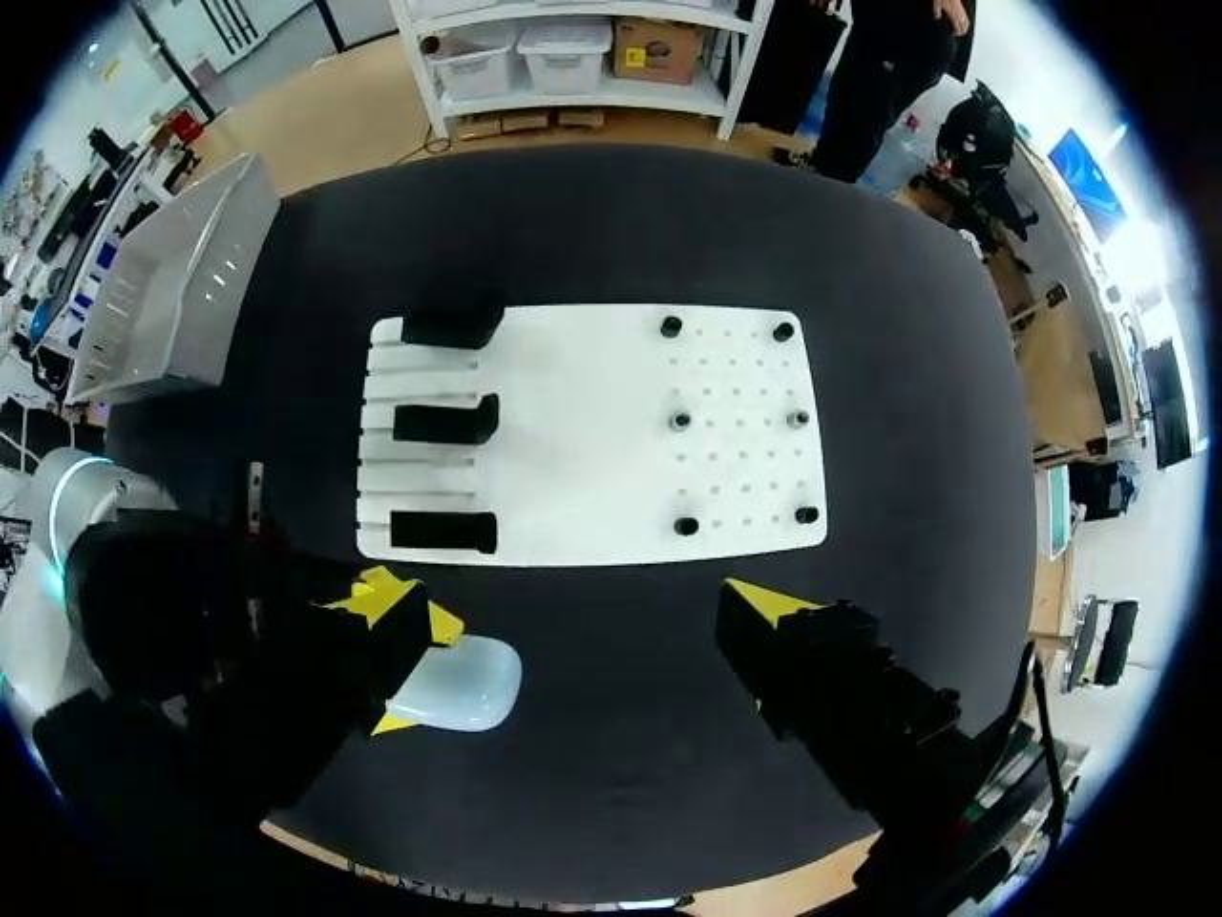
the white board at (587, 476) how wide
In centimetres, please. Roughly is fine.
roughly 16 centimetres

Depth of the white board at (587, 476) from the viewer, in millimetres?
roughly 227 millimetres

